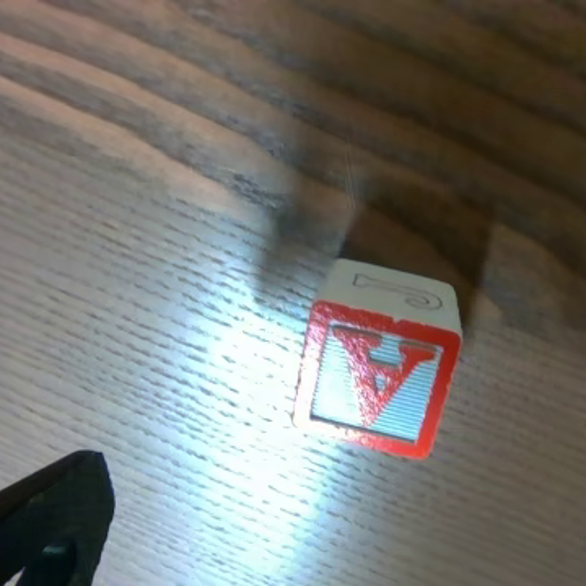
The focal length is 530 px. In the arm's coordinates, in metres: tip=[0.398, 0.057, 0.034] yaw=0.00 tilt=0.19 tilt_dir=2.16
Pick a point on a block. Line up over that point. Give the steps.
Block: at (383, 334)
Going straight down, the gripper lands at: (352, 437)
Gap right in the image: about 0.006 m
Gap up in the image: about 0.023 m
Image right, in the arm's axes = (cos(yaw), sin(yaw)) = (cos(0.00), sin(0.00)) = (1.000, 0.000)
Image up, in the arm's axes = (-sin(yaw), cos(yaw)) = (0.000, 1.000)
Move = gap right * image right + gap up * image up = 0.006 * (1.000, 0.000) + 0.023 * (0.000, 1.000) = (0.006, 0.023) m
Target = tip + move = (0.398, 0.057) + (0.006, 0.023) = (0.404, 0.080) m
Distance to move = sqrt(0.006^2 + 0.023^2) = 0.024 m
Lined up before moving (within 0.02 m)? 0.024 >= 0.02, so no
